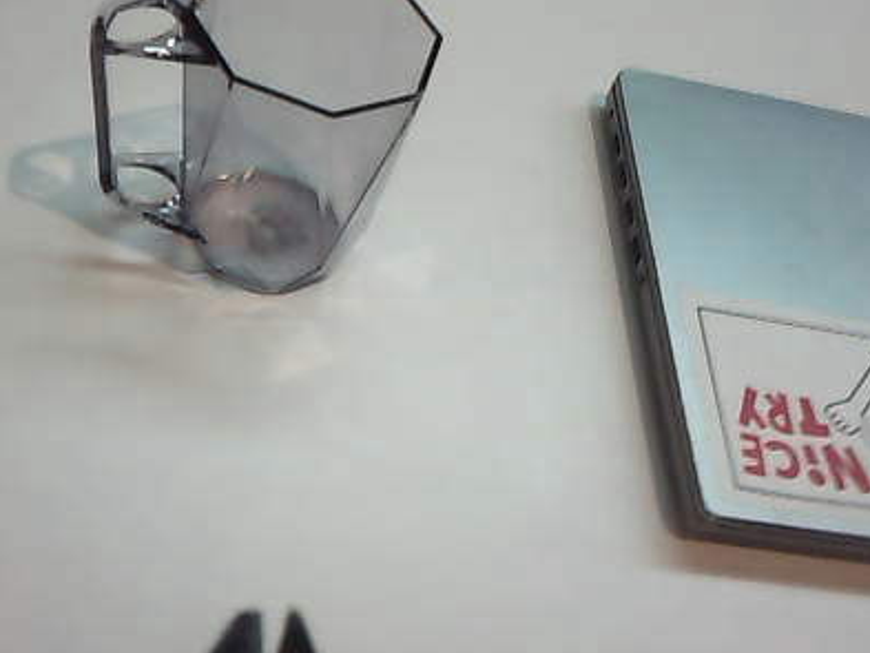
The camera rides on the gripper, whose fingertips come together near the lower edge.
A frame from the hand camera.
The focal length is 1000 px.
If the gripper were to line up with the white sticker, would it shift left or right?
right
Figure out the distance from the fingertips to the thin silver-grey laptop. I need it in cm. Roughly is fine.
39 cm
Tell the distance of the fingers tips to the cup. I need it in cm. Roughly is fine.
28 cm
In gripper-forward terms, how far away is the white sticker from the tips? I need it in cm. Roughly is fine.
23 cm
